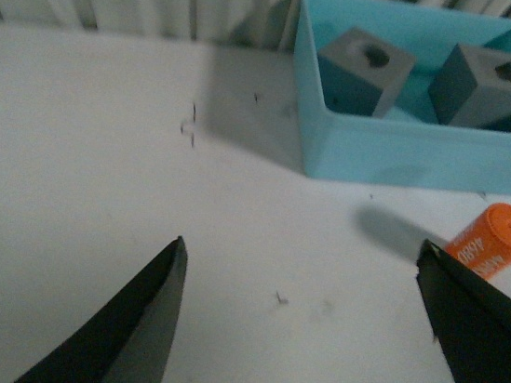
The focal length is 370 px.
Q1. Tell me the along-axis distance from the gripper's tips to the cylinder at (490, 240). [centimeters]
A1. ~14.9 cm

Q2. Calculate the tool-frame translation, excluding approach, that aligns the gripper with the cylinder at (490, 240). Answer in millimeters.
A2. Right by 176 mm / down by 131 mm

